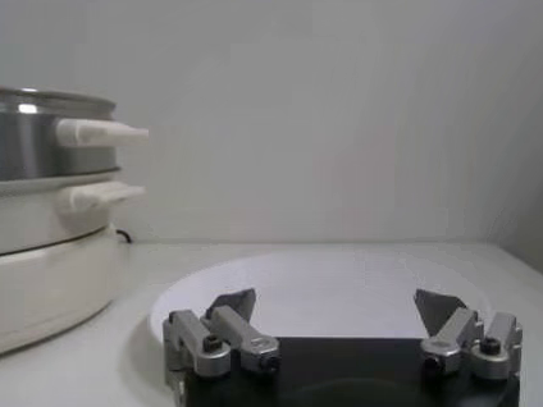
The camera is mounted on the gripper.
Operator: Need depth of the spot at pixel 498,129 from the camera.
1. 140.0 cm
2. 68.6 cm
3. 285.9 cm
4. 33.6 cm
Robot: 2
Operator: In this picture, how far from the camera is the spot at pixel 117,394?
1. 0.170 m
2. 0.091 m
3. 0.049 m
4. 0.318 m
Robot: 4
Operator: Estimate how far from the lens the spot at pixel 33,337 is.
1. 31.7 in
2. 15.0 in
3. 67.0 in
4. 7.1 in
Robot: 2
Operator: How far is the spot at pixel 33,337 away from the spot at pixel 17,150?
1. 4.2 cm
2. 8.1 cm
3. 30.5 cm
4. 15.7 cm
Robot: 4
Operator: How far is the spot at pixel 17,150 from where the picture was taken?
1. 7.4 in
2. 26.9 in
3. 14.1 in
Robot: 3
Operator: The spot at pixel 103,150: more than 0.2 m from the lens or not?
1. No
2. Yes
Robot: 2
